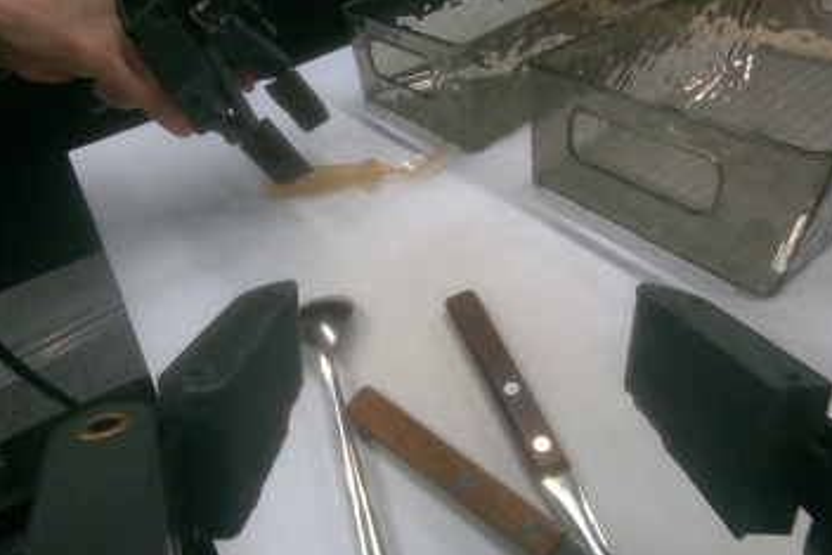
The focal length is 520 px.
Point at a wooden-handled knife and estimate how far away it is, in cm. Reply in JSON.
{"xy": [386, 423], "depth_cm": 20.6}
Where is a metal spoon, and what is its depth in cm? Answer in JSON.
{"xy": [325, 312], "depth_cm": 26.0}
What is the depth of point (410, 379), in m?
0.23
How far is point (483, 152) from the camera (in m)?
0.36
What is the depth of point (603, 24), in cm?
29.8
